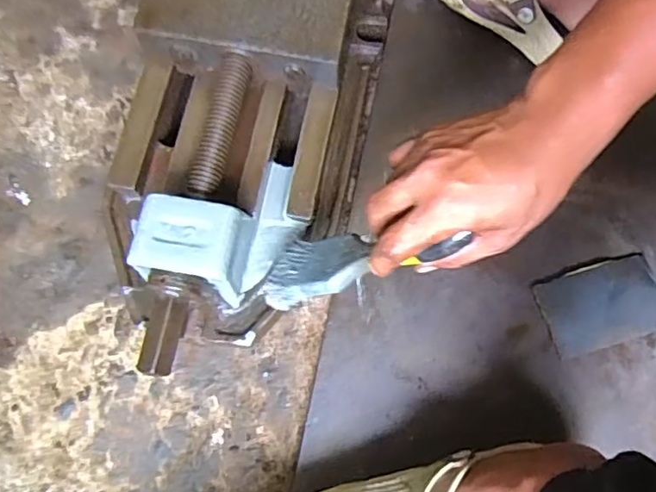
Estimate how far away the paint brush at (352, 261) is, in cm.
39.8
